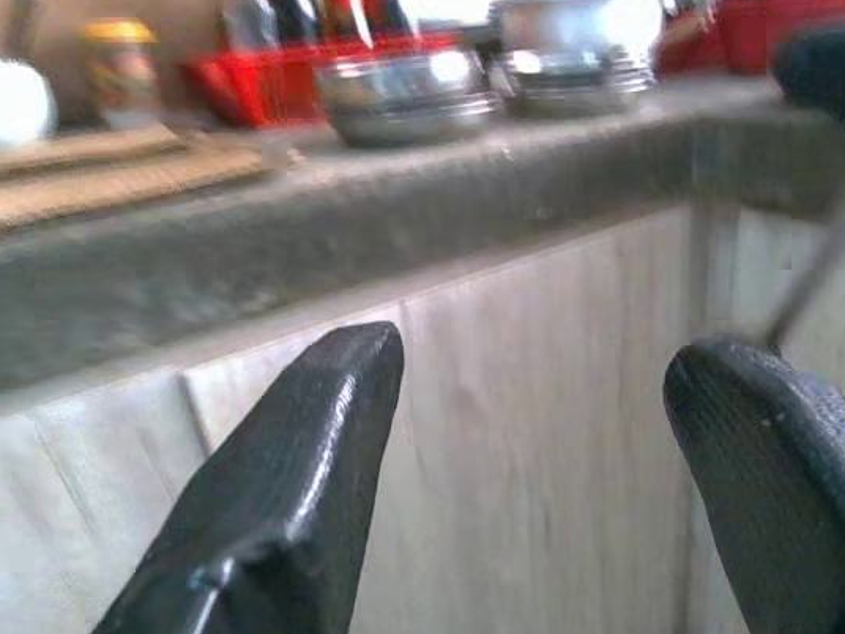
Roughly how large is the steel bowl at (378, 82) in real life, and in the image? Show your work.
Real span ≈ 13.3 cm
Endpoints: (318, 88), (481, 72)
Apparent span = √((481 - 318)² + (88 - 72)²) = 164 px
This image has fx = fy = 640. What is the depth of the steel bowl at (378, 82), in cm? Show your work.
Depth = focal length × real span / apparent span = 640 × 13.3 / 164 = 51.9 cm
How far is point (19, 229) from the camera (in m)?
0.337
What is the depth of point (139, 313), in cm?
35.8
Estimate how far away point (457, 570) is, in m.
0.573
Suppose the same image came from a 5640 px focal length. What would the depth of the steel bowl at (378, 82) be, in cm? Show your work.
Depth = focal length × real span / apparent span = 5640 × 13.3 / 164 = 457.4 cm
